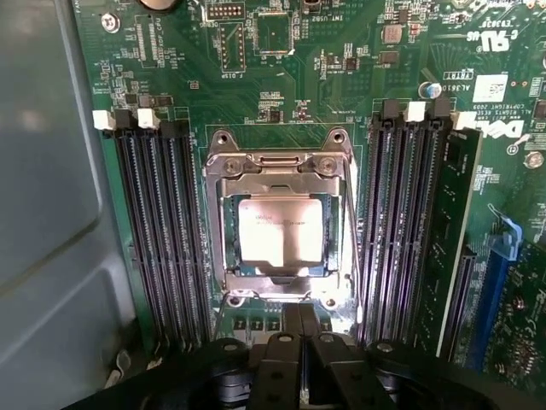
Which is more close to camera, the cpu at (x=281, y=231) or point (x=337, y=339)?
Answer:
point (x=337, y=339)
What is the distance between the camera and the green motherboard at (x=341, y=77) (mm)?
Answer:
152
Depth-wise, which is further back, point (x=361, y=383) or point (x=322, y=141)?
Answer:
point (x=322, y=141)
